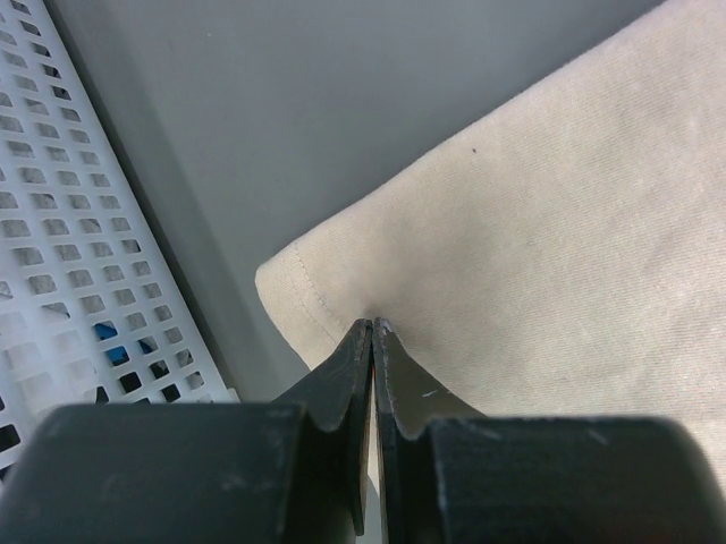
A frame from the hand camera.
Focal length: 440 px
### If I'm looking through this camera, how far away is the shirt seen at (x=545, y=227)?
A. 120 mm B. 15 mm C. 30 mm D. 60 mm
A

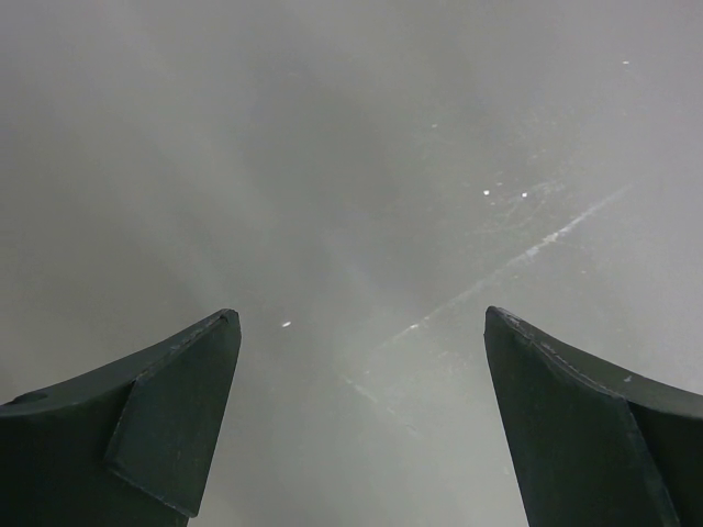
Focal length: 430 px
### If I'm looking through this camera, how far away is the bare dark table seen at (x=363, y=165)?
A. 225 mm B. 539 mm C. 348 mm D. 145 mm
A

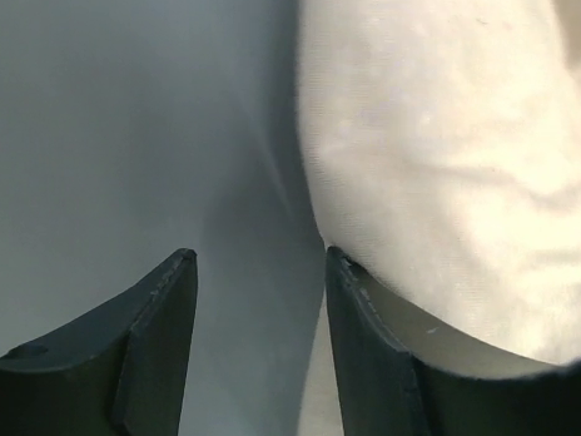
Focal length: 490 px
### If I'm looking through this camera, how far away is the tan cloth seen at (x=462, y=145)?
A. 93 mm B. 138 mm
B

